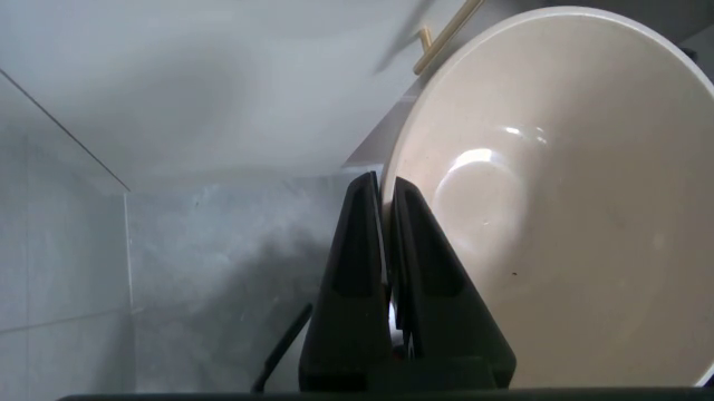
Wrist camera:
> depth of point 56,267
Measure in cm. Reply in plain English.
42.6 centimetres or so.
> Estimate how far from the lens point 586,226 is. Measure in cm. Reply in plain English.
Looks like 16.3 centimetres.
> What's the depth of point 136,146 in this frame? Measure in cm. Reply in plain English.
Point 136,146 sits about 46.4 centimetres away.
